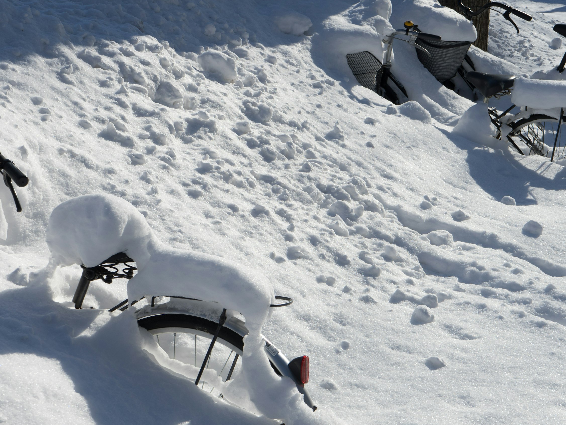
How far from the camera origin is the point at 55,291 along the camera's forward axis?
2703mm

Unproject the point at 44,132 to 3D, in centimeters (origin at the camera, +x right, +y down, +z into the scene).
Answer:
(-131, -44, 368)

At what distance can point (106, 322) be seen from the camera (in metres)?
2.59

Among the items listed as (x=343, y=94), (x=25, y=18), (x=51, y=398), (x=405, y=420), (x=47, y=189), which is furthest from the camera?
(x=343, y=94)

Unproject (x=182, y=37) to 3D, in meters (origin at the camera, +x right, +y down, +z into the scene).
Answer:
(-0.76, -1.33, 5.09)

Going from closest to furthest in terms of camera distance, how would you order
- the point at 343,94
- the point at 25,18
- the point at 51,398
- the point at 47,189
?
the point at 51,398, the point at 47,189, the point at 25,18, the point at 343,94

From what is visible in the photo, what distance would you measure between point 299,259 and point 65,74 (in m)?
1.91

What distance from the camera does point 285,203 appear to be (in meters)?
4.04

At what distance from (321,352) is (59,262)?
4.10 ft

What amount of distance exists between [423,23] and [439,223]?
276 centimetres

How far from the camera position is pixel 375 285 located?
11.9 ft

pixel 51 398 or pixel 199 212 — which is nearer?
pixel 51 398

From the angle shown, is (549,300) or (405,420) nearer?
(405,420)

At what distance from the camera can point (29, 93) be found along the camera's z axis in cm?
391

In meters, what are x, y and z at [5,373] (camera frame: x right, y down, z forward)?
(-0.88, 0.51, 2.14)

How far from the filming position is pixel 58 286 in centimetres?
273

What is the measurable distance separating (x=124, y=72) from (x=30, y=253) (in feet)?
5.84

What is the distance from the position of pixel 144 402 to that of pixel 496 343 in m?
1.76

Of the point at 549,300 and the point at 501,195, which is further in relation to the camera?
the point at 501,195

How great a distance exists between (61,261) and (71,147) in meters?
1.24

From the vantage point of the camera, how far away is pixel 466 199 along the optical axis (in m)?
4.66

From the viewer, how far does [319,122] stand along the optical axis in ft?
16.3

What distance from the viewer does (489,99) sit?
6.44 m
